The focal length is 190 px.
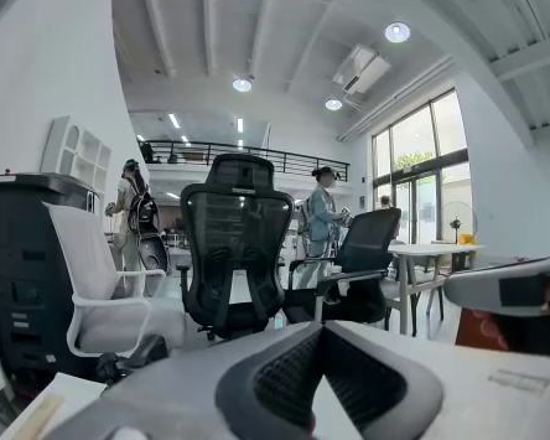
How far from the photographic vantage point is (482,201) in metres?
2.066

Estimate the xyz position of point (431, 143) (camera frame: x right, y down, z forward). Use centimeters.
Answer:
(366.1, -193.6, 332.6)

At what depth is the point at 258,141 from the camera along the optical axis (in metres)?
6.132

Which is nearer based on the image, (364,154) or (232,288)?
(232,288)

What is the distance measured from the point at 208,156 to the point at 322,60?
4.325 metres

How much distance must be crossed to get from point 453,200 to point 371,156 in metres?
2.964

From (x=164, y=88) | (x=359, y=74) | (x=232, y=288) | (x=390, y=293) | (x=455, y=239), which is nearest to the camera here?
(x=232, y=288)

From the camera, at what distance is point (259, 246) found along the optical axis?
91.7 centimetres

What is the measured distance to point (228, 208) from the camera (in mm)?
827

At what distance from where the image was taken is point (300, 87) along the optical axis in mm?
5137

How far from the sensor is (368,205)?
512.9 centimetres

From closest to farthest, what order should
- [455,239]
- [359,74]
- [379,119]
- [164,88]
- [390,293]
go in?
[390,293]
[455,239]
[359,74]
[379,119]
[164,88]

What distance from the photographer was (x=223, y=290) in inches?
31.81

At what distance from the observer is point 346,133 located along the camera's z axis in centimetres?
547.9

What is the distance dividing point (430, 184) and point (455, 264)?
2105mm

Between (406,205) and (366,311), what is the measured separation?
4626mm

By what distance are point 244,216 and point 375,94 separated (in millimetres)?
5688

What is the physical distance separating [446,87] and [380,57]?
5.483 feet

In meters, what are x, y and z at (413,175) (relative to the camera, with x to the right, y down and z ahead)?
(3.446, -1.189, 3.860)

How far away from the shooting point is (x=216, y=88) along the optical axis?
5.256 metres

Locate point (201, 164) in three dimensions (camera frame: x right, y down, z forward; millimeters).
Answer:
(-2328, -1723, 5751)

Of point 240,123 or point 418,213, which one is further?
point 240,123

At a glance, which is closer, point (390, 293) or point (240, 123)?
point (390, 293)
